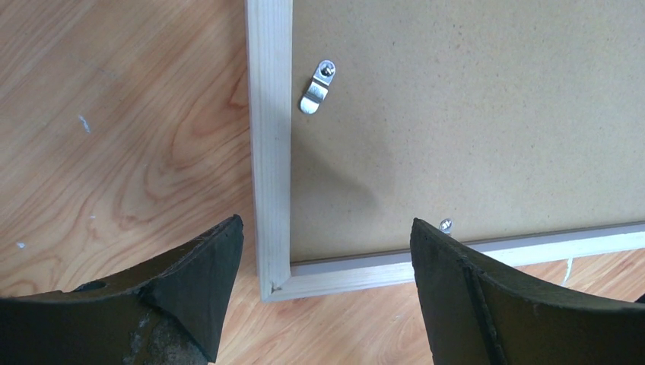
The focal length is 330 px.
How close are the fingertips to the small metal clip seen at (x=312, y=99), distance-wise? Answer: About 56 millimeters straight-line.
